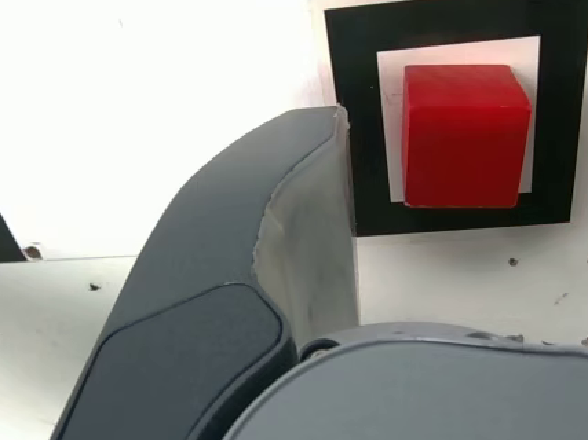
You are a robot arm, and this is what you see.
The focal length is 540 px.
The real-world width of the red cube is close to 4.0 cm.
The camera is separated from the red cube by 17.5 cm.
